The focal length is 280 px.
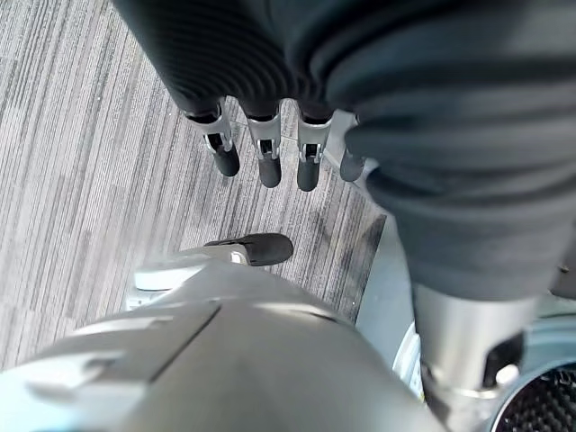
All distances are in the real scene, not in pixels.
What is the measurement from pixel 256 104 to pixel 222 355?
0.318 ft

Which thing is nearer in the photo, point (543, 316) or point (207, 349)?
point (207, 349)

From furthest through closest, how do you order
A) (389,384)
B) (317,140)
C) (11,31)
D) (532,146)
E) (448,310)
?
(11,31), (317,140), (389,384), (448,310), (532,146)

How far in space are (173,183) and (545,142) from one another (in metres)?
0.57

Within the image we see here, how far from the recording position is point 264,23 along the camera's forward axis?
0.197 feet

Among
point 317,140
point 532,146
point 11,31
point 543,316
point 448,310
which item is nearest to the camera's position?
point 532,146

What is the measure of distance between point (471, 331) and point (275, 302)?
10.8cm

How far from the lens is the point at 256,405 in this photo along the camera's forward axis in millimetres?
79

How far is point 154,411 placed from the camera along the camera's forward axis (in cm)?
7.6

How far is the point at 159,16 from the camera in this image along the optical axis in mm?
66

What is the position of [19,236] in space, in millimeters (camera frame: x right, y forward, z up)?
(-500, 512, -8)

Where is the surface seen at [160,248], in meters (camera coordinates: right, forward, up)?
(-0.257, 0.545, -0.033)

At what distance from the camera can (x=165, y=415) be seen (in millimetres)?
75

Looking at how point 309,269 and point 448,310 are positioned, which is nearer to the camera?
point 448,310

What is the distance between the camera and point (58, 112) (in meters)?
0.52

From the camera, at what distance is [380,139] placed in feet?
0.20

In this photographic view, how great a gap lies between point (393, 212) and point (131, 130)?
1.957ft

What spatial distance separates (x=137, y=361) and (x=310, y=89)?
102 millimetres

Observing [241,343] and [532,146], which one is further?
[241,343]

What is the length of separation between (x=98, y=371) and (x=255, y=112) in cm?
11.7

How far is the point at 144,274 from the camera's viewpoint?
268mm

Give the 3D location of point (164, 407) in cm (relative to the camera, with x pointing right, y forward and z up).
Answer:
(-3.5, 7.7, -4.8)

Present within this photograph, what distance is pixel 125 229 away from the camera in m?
0.54
